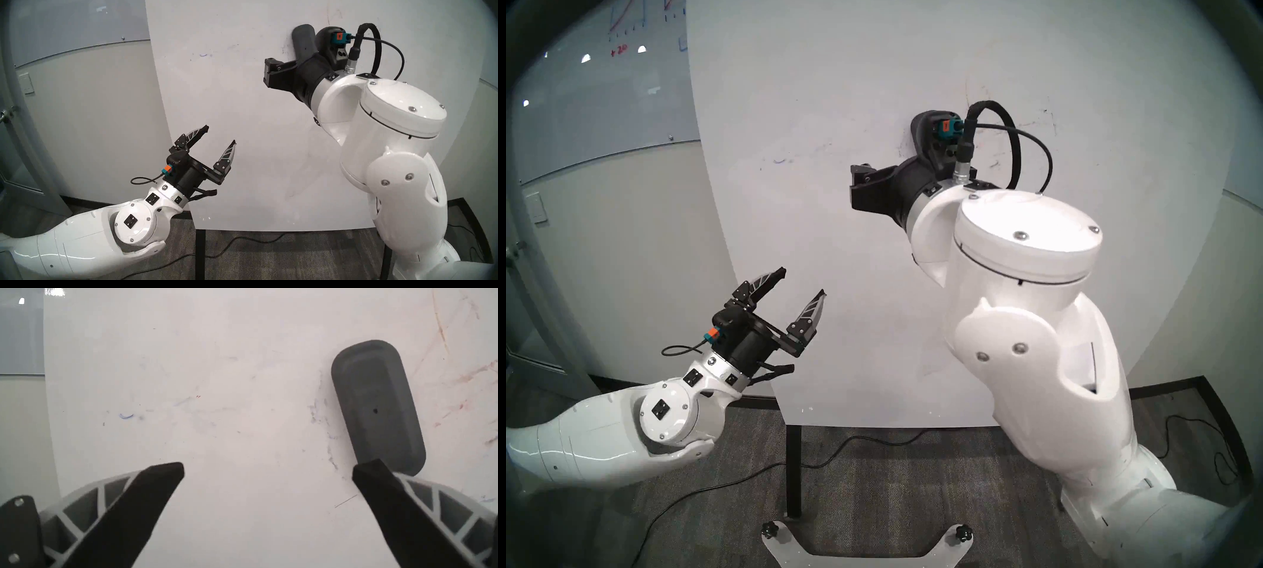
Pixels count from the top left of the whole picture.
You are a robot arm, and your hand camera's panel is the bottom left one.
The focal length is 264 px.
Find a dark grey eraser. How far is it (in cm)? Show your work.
Pixel: (378, 403)
Edges: (344, 421), (413, 401)
Apparent size = sqrt((413 - 344)**2 + (421 - 401)**2) = 72 px
Actual size ~ 5.9 cm
Distance from the camera = focal length * actual size / apparent size = 264 * 5.9 / 72 = 21.6 cm
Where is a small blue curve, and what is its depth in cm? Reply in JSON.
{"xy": [127, 417], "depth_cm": 30.3}
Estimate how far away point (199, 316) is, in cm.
26.6
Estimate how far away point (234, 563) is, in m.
0.30
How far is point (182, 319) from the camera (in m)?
0.27
